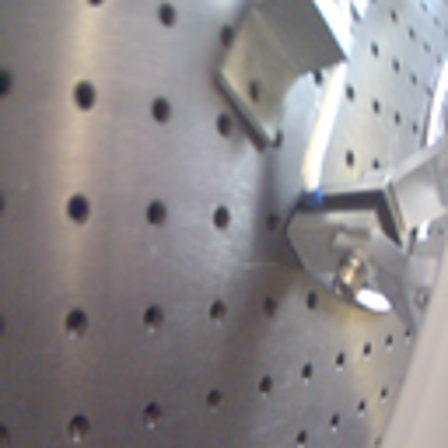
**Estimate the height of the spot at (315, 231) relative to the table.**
It's 1.9 cm up.

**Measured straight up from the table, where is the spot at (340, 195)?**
Its height is 2.2 cm.

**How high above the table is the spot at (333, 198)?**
It's 1.8 cm up.

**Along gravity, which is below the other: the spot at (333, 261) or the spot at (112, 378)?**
It's the spot at (112, 378).

